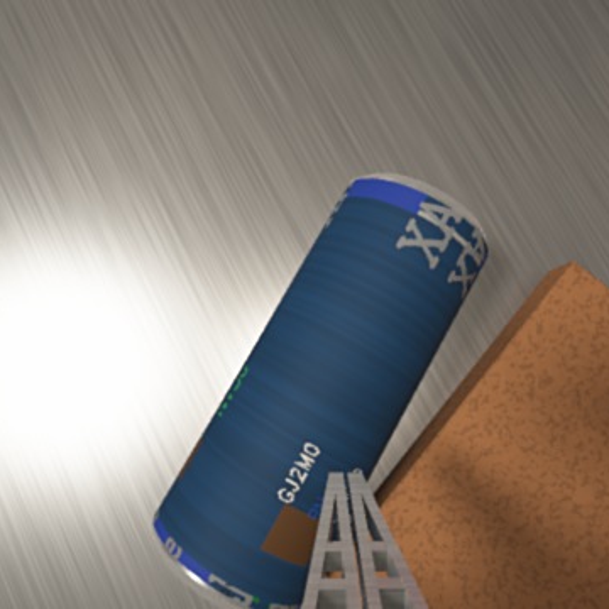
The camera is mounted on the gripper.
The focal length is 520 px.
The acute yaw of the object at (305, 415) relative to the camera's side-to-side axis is 60 degrees.
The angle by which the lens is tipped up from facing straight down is 8 degrees.
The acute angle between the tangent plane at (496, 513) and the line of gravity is 90 degrees.
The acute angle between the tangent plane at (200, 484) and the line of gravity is 47 degrees.
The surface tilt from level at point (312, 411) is 2 degrees.
